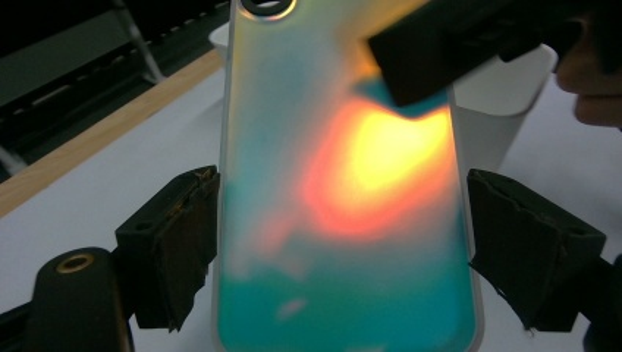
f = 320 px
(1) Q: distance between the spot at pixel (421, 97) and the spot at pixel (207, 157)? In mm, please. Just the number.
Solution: 280
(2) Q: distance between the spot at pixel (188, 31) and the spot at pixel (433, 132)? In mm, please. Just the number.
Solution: 2422
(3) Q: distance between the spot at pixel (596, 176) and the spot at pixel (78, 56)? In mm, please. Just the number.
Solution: 1769
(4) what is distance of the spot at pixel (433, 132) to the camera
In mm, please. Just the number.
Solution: 91
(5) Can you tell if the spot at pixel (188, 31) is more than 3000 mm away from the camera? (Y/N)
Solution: N
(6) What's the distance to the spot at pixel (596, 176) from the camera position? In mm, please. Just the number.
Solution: 257
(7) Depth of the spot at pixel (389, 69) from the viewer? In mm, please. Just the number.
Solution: 82
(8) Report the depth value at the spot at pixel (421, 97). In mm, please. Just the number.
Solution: 86
